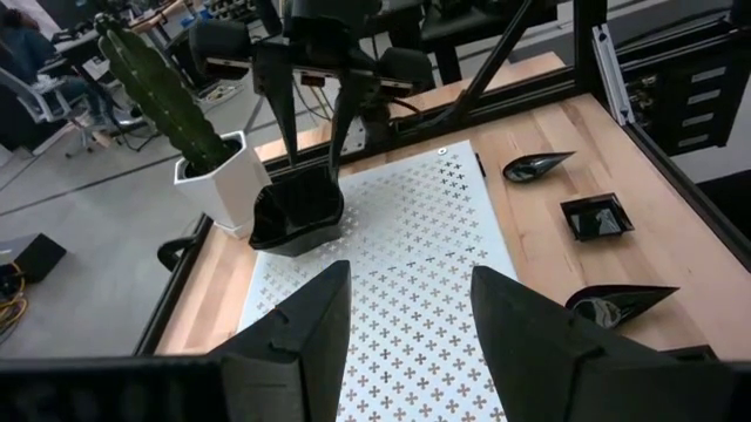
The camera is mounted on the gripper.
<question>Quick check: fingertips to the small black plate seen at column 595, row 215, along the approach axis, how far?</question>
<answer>12.4 inches.</answer>
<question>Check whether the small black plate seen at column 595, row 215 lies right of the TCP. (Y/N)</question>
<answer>Y.</answer>
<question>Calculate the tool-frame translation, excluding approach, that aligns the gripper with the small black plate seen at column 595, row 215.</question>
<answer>9.4 inches to the right; 3.7 inches down.</answer>
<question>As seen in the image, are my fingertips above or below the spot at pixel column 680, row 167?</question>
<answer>Below.</answer>
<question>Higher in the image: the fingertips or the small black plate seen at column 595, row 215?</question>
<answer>The small black plate seen at column 595, row 215.</answer>
